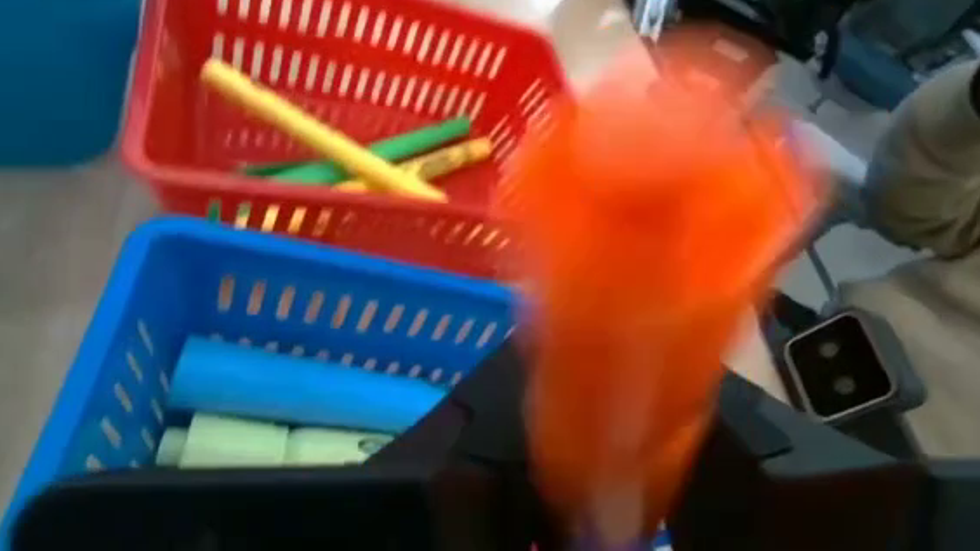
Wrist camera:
If the end effector should aim straight at the orange marker @ [638, 325], what in-plane move is needed? Report lengths in inches.
Answer: 0.1 in to the right / 1.1 in up
